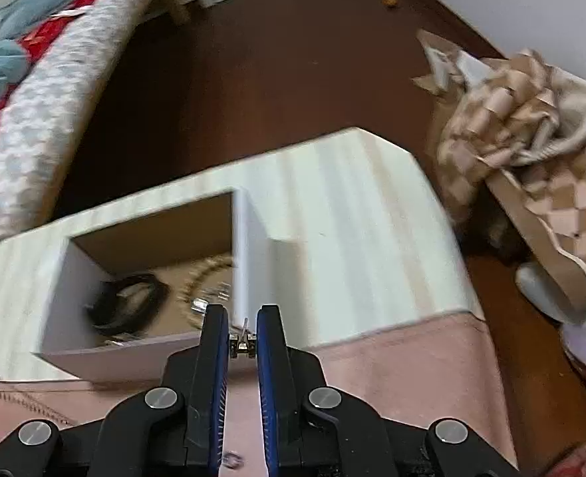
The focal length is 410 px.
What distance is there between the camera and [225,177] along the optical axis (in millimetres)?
417

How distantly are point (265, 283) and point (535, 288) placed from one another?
0.543m

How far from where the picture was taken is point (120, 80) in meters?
1.725

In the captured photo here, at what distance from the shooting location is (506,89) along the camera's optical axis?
55.5 centimetres

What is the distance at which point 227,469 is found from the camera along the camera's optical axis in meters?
0.245

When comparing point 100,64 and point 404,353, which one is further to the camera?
point 100,64

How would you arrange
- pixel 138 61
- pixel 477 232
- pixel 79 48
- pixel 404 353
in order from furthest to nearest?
1. pixel 138 61
2. pixel 79 48
3. pixel 477 232
4. pixel 404 353

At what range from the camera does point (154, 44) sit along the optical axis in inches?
74.19

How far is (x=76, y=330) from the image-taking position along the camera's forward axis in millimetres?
309

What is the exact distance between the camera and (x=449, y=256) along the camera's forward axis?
295 mm

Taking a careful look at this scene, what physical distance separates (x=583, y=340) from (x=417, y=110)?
2.456 ft

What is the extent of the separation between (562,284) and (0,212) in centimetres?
84.3

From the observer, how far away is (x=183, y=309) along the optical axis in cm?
32.7

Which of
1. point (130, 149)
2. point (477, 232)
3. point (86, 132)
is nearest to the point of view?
point (477, 232)

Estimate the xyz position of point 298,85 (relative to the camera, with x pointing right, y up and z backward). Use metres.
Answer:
(0.027, 0.490, -1.262)

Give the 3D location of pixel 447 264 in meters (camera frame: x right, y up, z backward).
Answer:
(0.115, -0.020, -0.291)

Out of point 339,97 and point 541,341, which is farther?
point 339,97

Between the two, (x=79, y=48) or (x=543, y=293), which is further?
(x=79, y=48)

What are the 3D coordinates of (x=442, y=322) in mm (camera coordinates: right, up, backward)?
(104, -58, -267)

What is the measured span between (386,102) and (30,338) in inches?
40.84

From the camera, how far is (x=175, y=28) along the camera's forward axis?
6.396 ft

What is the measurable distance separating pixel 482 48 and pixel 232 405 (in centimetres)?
120.7

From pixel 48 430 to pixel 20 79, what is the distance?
1.068m
